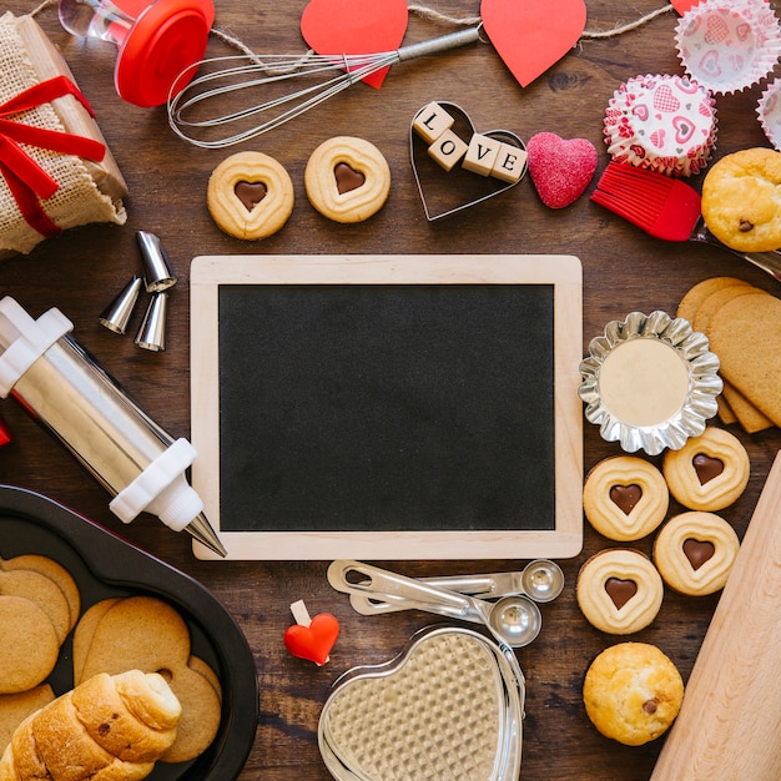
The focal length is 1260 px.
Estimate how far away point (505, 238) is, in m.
0.769
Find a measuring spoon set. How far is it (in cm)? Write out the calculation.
Pixel: (457, 596)
Edge pixels: (329, 582), (552, 599)
Span in the image = √((552 - 329)² + (599 - 582)²) = 224 px
Physical span ≈ 13.5 cm
Depth = focal length · physical span / span in the image = 1260 · 13.5 / 224 = 75.9 cm
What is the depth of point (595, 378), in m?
0.755
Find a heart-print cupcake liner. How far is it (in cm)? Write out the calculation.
Pixel: (661, 125)
Edge pixels: (605, 115), (715, 134)
Span in the image = √((715 - 605)² + (134 - 115)²) = 112 px
Physical span ≈ 6.7 cm
Depth = focal length · physical span / span in the image = 1260 · 6.7 / 112 = 75.4 cm
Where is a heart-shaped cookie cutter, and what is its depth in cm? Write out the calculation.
Pixel: (458, 177)
Edge pixels: (423, 210), (495, 130)
Span in the image = √((495 - 423)² + (210 - 130)²) = 108 px
Physical span ≈ 6.6 cm
Depth = focal length · physical span / span in the image = 1260 · 6.6 / 108 = 77.0 cm
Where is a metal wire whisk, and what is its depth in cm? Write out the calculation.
Pixel: (282, 72)
Edge pixels: (170, 115), (479, 35)
Span in the image = √((479 - 170)² + (115 - 35)²) = 319 px
Physical span ≈ 19.5 cm
Depth = focal length · physical span / span in the image = 1260 · 19.5 / 319 = 77.0 cm
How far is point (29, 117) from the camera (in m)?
0.706
